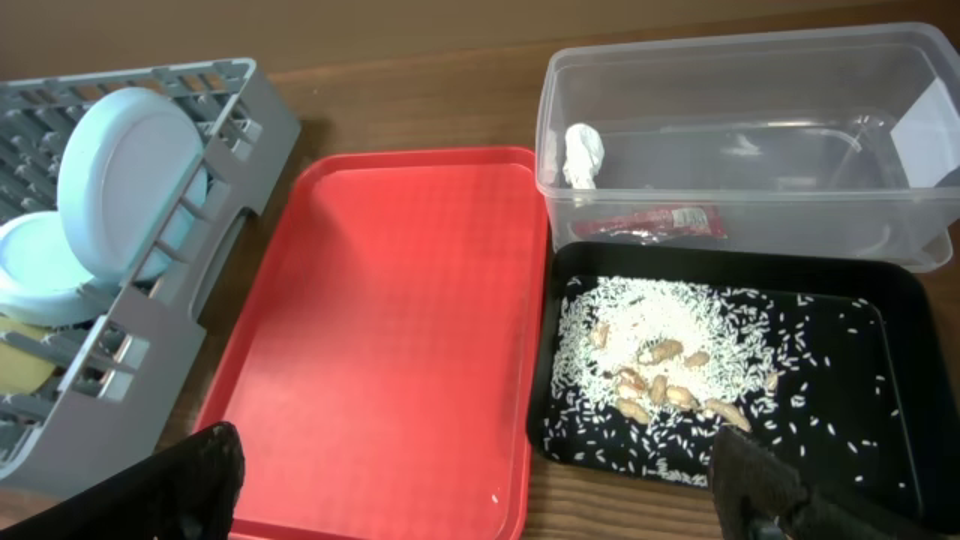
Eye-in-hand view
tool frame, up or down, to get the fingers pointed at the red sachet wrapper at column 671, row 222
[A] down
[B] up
A
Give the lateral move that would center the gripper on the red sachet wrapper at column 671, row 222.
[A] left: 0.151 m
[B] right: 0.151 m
B
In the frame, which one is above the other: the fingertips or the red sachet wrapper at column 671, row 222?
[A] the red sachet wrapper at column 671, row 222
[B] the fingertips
A
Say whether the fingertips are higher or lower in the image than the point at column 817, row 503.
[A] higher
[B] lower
A
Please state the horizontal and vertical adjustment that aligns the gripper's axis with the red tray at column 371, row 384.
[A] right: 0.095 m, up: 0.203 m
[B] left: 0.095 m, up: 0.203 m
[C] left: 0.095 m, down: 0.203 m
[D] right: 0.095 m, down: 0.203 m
C
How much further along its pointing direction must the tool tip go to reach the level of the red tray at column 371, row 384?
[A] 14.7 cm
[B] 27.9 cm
B
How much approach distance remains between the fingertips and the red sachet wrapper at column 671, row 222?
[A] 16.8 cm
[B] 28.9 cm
B
